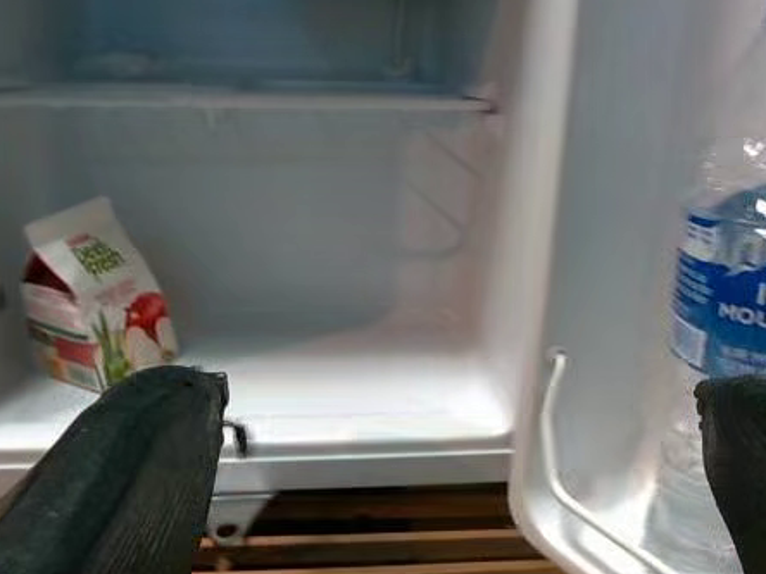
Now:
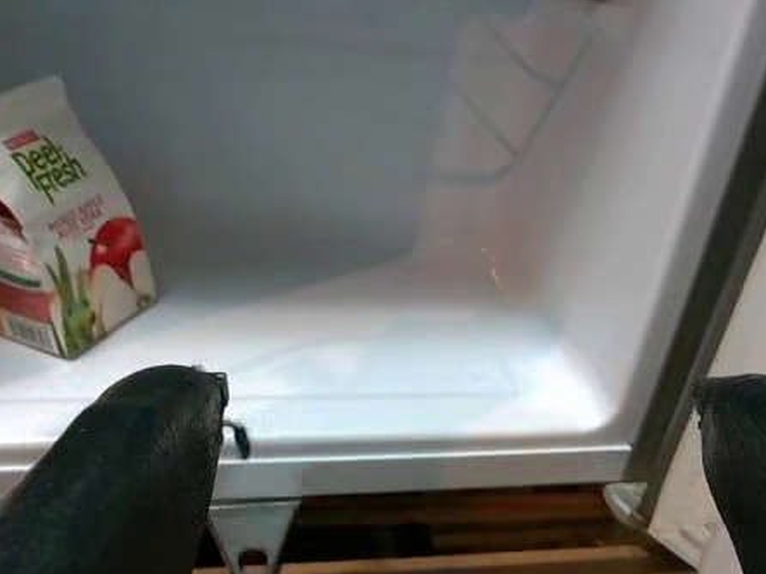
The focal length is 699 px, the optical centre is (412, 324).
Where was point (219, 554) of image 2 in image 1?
[205, 529]
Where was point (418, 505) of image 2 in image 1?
[365, 500]
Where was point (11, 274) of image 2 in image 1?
[67, 331]
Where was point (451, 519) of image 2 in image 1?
[391, 511]
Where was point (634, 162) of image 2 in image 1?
[515, 226]
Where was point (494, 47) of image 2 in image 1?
[433, 152]
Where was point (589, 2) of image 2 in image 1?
[482, 115]
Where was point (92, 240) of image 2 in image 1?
[127, 308]
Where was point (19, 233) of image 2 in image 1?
[74, 302]
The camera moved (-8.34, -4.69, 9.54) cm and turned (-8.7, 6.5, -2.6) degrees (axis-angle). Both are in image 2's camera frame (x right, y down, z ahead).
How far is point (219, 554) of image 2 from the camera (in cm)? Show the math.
In image 1: (205, 529)
Lens distortion: small
Corrected for the turn = (205, 529) rotated by (8.7, -6.5, 2.6) degrees = (117, 412)
Shift in y = 412 - 554 = -142 px
Pixels from centre = 412 - 324 = 88 px
Depth = (focal length · move down - pixels from centre · move ahead) / shift = (699 · (-4.69) - 88 · 9.54) / (-142) = (-3278.31 - 839.52) / (-142) = -4117.83 / (-142) = 29.0 cm
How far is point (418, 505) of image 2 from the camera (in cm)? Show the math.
In image 1: (365, 500)
Lens distortion: small
Corrected for the turn = (365, 500) rotated by (8.7, -6.5, 2.6) degrees = (281, 388)
Shift in x = 281 - 418 = -137 px
Pixels from centre = 281 - 412 = -131 px
Depth = (focal length · move right - pixels from centre · move ahead) / shift = (699 · (-8.34) - (-131) · 9.54) / (-137) = (-5829.66 - (-1249.74)) / (-137) = -4579.92 / (-137) = 33.4 cm
